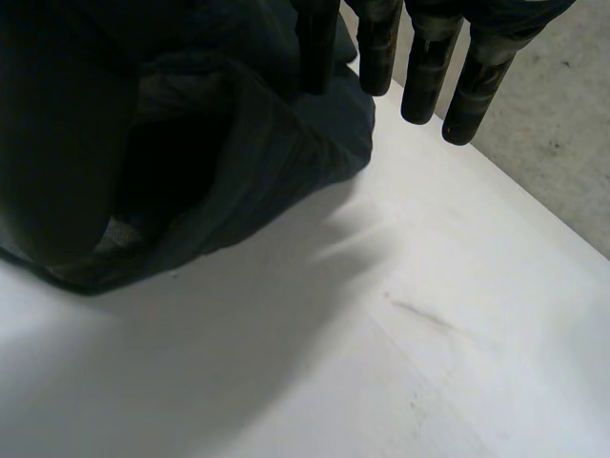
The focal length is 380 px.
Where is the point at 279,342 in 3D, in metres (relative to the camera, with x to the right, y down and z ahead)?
(-0.009, 0.047, 0.151)

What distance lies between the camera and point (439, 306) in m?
0.226

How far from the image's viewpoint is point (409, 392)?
0.166 meters

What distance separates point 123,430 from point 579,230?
680mm

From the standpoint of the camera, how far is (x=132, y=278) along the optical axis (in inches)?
5.48

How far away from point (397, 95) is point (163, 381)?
0.577m

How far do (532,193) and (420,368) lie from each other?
54.5cm

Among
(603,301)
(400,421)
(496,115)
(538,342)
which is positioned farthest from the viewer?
(496,115)

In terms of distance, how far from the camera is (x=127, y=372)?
0.116 m

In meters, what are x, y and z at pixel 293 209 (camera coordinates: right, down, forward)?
(-0.005, -0.010, 0.221)

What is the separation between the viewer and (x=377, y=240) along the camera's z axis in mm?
244

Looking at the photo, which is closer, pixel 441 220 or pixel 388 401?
pixel 388 401

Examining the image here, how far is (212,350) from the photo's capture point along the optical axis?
5.30 inches

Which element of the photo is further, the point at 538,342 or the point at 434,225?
the point at 434,225

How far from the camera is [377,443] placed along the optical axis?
0.463 feet

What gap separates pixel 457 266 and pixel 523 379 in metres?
0.085

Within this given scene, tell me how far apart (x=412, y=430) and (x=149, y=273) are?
0.403 feet

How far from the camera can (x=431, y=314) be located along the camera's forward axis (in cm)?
21.6

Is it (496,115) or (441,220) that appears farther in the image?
(496,115)

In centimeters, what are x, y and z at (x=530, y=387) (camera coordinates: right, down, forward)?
(13.2, 9.3, 21.4)

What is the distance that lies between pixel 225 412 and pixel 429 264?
0.587 ft

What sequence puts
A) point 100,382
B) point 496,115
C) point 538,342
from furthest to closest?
1. point 496,115
2. point 538,342
3. point 100,382

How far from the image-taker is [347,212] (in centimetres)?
25.1
